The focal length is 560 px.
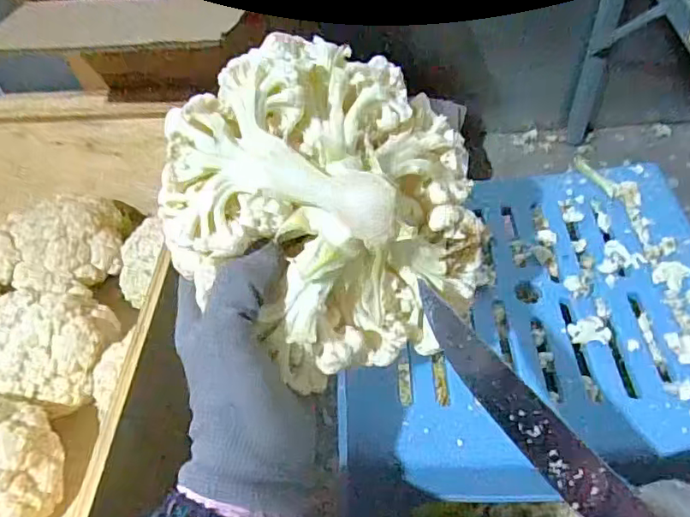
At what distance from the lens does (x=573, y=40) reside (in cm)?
108.5

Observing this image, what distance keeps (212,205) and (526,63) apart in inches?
40.62

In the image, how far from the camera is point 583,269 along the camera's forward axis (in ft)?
1.48

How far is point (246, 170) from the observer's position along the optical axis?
279 millimetres

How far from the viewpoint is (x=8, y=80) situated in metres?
1.27

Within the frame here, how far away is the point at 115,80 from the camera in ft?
2.75

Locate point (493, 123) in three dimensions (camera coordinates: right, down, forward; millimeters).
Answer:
(320, -291, 1211)

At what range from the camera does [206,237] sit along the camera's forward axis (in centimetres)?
27.5

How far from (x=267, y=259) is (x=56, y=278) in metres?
0.68

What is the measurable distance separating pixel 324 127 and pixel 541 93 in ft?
3.23

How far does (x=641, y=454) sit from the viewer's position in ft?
1.19

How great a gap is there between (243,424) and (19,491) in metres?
0.54

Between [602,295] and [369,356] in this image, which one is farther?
[602,295]

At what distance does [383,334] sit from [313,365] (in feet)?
0.15

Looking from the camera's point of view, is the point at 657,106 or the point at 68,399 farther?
the point at 657,106

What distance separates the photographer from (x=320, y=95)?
12.14 inches

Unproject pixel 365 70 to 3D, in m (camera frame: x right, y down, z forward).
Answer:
(0.011, -0.105, 0.312)

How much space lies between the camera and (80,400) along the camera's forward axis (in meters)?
0.76

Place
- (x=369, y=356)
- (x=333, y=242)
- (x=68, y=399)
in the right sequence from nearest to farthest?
(x=333, y=242) < (x=369, y=356) < (x=68, y=399)

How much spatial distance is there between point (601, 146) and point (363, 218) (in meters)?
1.08

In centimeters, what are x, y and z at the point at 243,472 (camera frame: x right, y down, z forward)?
(-4.6, 9.8, 25.7)

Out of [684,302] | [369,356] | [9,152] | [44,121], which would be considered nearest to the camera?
[369,356]
